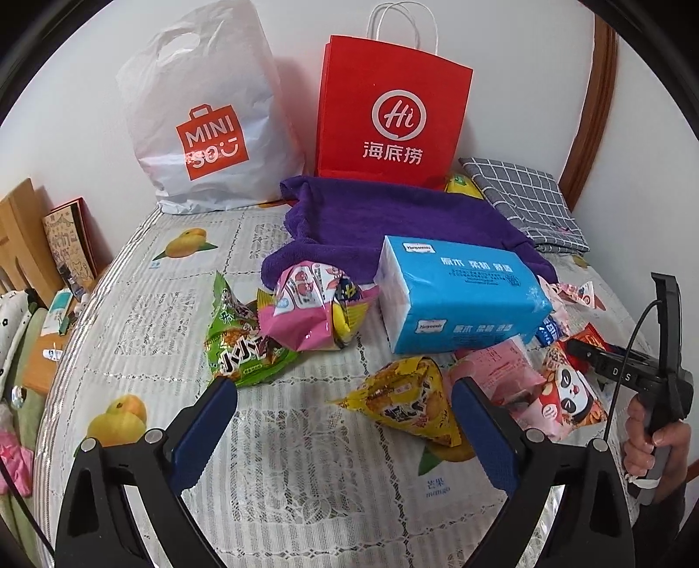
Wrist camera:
Which one's further back, the surface at x=237, y=422 or the surface at x=372, y=224?
The surface at x=372, y=224

Which one's further back, the surface at x=192, y=219 or the surface at x=331, y=483?
The surface at x=192, y=219

Which one's further back, the surface at x=470, y=125 or the surface at x=191, y=426?
The surface at x=470, y=125

how far away is the surface at x=280, y=392 from the camera in this shot
~17.5 cm

Compute the norm of the vector from the surface at x=470, y=125 to the surface at x=191, y=426.
~63.0 cm

How far are the surface at x=192, y=219 and the surface at x=280, y=392 from each other?
~30.0 cm

